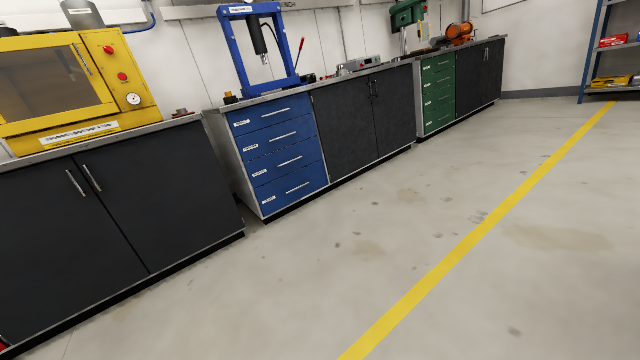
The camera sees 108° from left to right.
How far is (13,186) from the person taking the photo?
3.280ft

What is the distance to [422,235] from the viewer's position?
4.291ft

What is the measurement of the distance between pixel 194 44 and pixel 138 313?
1821 mm

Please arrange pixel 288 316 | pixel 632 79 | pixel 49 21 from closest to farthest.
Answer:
1. pixel 288 316
2. pixel 49 21
3. pixel 632 79

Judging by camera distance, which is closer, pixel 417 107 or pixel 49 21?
pixel 49 21

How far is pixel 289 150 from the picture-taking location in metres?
1.682

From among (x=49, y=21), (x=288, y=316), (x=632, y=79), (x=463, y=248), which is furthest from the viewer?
(x=632, y=79)

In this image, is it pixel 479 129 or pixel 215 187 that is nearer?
pixel 215 187

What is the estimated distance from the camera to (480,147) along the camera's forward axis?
2.187 m

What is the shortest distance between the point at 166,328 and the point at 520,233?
1.777 meters

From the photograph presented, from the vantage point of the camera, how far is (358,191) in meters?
1.939

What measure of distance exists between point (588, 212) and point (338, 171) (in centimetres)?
145.1

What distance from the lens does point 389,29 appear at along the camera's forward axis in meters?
2.820

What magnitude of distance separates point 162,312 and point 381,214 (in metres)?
1.352

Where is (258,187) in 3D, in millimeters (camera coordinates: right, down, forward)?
(-420, 51, 1613)

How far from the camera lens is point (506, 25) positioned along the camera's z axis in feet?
10.547

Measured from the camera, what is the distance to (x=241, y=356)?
0.923 m

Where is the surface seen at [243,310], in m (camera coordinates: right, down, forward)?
(-0.362, 0.618, 1.119)

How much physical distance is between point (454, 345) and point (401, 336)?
0.556 feet

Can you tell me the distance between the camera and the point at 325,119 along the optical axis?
179.2 cm

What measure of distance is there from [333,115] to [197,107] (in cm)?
109.3

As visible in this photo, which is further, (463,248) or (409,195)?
(409,195)

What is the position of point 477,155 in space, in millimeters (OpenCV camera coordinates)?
(1367, -213, 2051)
